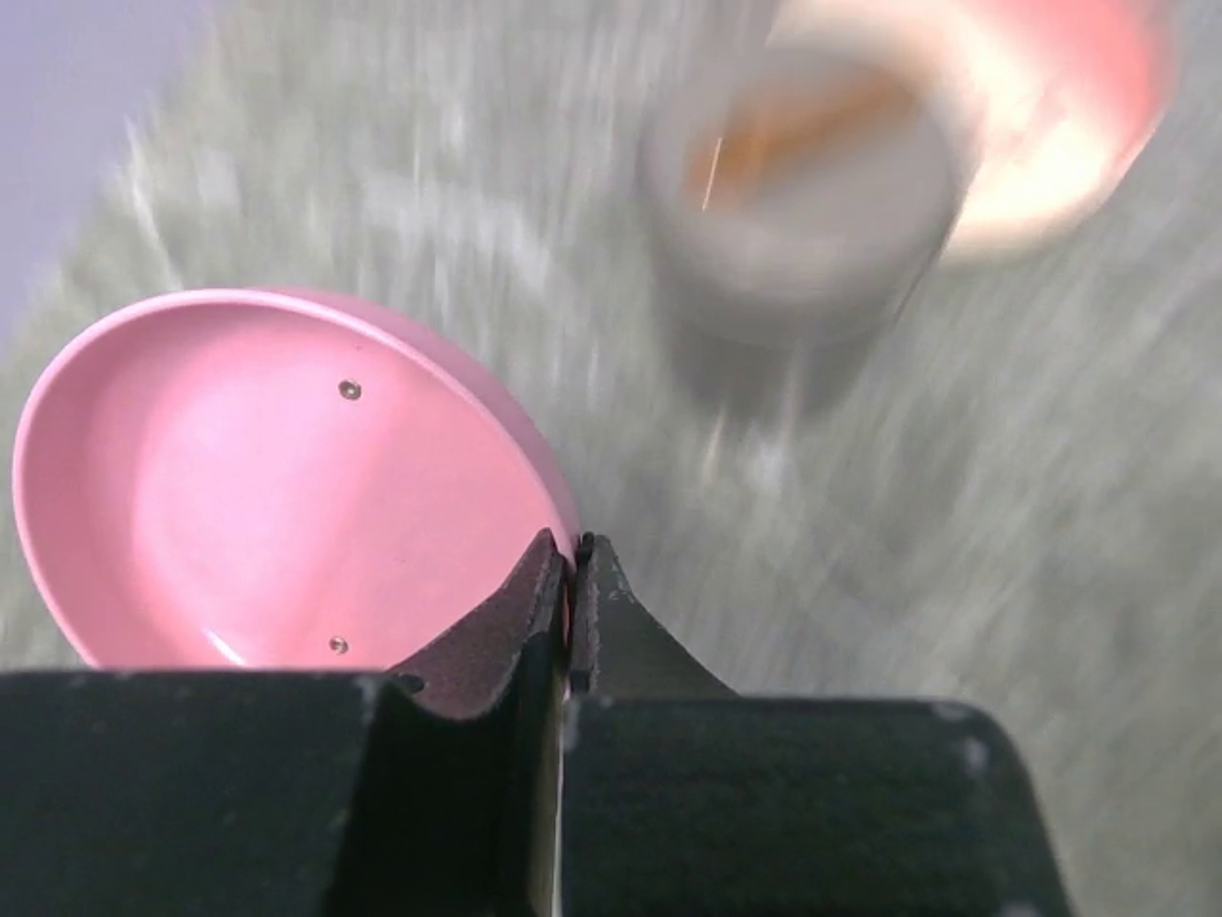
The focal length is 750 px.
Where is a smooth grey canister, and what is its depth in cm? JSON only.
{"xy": [783, 285], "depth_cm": 23.1}
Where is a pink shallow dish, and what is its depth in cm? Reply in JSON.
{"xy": [264, 478], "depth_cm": 15.6}
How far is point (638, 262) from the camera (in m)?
0.413
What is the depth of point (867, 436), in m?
0.375
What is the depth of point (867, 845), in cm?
2.9
